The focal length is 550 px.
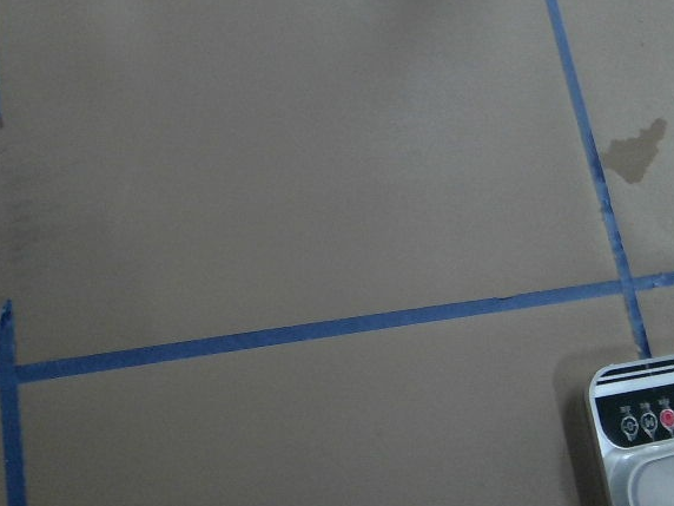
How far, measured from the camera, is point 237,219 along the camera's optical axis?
0.34 metres

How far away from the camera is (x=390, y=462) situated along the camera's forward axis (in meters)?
0.33

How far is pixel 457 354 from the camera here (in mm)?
355

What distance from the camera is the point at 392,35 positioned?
0.39 m

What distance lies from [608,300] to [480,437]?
135 mm

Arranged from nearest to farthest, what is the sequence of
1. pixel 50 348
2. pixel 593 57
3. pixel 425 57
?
pixel 50 348 → pixel 425 57 → pixel 593 57

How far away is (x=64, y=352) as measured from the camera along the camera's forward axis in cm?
31.0

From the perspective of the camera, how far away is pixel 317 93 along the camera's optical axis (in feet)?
1.23

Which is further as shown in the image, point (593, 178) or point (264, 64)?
point (593, 178)

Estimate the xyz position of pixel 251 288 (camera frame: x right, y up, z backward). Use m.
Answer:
(-0.053, -0.022, -0.338)

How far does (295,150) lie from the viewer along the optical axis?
1.189 ft

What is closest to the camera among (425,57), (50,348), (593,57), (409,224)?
(50,348)

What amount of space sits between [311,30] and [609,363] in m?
0.31

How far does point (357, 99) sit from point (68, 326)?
0.23 metres

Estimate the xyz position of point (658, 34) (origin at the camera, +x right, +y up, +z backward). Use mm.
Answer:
(257, 174, -441)

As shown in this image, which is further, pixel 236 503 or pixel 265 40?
pixel 265 40

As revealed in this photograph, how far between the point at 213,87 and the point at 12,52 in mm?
123

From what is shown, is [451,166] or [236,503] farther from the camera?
[451,166]

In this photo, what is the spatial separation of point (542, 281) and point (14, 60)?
0.37 m

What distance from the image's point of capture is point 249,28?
373 millimetres

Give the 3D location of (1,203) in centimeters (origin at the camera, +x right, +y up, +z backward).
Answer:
(-19.6, 2.9, -31.9)

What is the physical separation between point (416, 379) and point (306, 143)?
0.17 metres

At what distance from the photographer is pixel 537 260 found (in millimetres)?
380
